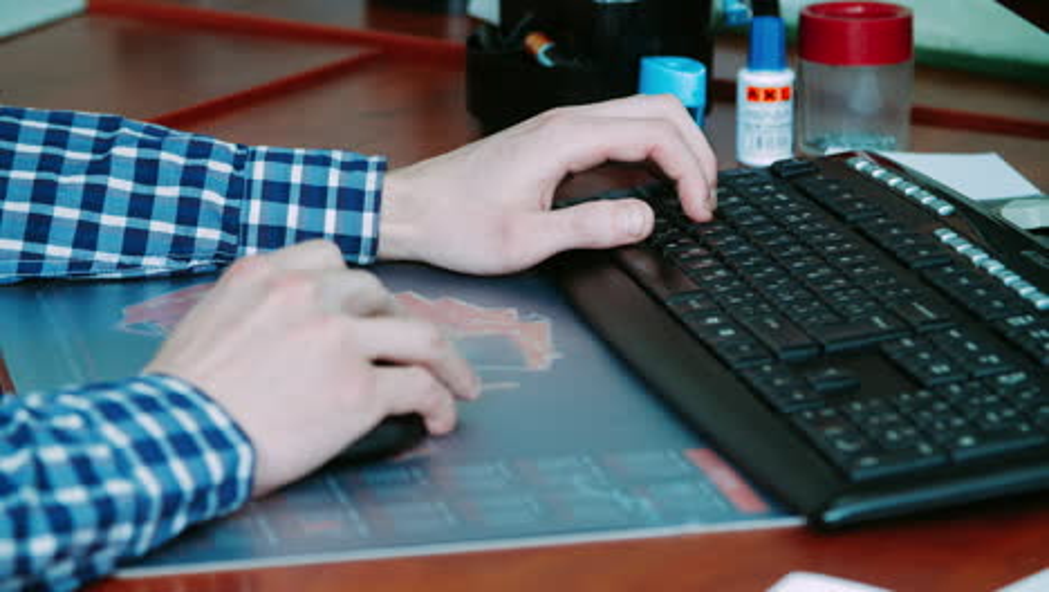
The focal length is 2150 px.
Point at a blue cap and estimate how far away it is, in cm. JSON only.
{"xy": [675, 81], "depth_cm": 129.8}
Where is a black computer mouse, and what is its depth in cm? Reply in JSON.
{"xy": [384, 440], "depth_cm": 95.6}
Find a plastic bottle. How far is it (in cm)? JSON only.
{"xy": [765, 97], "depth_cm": 129.0}
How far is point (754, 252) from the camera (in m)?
1.075
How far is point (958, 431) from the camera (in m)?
0.902
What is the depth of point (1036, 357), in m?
0.943
